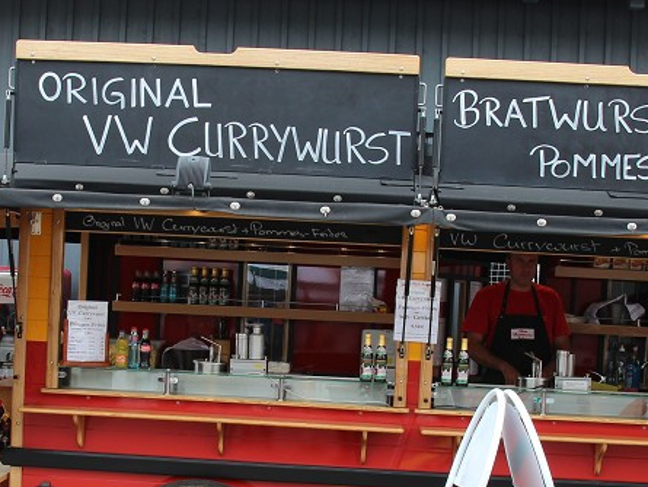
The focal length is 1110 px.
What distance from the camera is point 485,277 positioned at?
8.15m

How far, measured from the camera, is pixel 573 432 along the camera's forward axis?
578 centimetres

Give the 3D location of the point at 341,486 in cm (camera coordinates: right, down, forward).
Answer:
(9, 128, 576)

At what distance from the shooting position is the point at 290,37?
903cm

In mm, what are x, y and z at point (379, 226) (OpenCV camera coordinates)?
(304, -88, 6160)

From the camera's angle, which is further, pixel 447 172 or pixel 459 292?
pixel 459 292

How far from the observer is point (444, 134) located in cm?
593

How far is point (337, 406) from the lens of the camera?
5.81 m

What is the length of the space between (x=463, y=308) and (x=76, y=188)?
3.53 m

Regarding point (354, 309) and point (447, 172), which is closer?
point (447, 172)

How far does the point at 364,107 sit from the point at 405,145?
0.29 metres

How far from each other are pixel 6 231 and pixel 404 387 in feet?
7.56

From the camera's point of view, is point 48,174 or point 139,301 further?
point 139,301

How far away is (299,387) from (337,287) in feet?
7.13

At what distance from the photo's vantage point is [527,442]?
414cm

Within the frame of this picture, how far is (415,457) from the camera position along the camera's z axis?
19.1 ft

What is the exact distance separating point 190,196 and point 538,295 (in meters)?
2.67

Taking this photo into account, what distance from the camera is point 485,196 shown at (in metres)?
5.85

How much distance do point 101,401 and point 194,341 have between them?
128 cm

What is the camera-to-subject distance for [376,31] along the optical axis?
357 inches

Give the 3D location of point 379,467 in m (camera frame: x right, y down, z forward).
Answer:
(0.29, 1.18, 5.80)
